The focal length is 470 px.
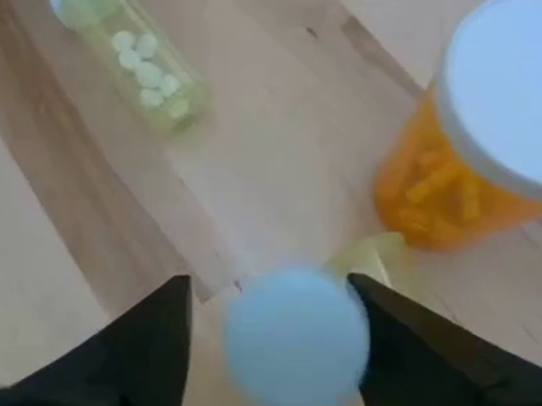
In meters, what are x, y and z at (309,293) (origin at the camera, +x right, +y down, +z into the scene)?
(0.007, 0.016, 0.085)

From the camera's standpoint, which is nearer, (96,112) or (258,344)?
(258,344)

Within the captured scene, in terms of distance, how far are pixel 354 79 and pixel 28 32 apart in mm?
123

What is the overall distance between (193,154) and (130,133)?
0.024 m

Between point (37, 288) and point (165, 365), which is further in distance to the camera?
point (37, 288)

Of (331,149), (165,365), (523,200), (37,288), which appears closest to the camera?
(165,365)

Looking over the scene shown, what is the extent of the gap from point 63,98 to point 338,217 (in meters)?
0.105

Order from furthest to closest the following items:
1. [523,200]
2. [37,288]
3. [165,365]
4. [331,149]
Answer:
[331,149] → [37,288] → [523,200] → [165,365]

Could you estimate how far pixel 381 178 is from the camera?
0.510 feet

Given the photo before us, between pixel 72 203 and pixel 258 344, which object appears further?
pixel 72 203

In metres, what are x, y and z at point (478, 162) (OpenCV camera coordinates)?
(0.040, -0.008, 0.097)

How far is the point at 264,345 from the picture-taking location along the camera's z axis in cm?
8.2

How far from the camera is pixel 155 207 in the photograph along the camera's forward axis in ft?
0.505

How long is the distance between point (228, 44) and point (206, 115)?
0.030 m

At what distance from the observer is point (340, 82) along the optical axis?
0.564ft

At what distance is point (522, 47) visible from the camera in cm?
9.9

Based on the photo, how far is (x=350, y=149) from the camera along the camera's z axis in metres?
0.164

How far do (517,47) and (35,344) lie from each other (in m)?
0.147

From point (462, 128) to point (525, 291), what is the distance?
0.080 meters

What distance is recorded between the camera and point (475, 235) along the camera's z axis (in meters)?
0.134

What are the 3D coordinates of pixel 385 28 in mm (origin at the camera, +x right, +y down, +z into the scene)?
(41, -64, 180)

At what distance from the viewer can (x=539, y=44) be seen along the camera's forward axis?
9.9 centimetres

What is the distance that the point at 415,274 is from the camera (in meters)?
0.149
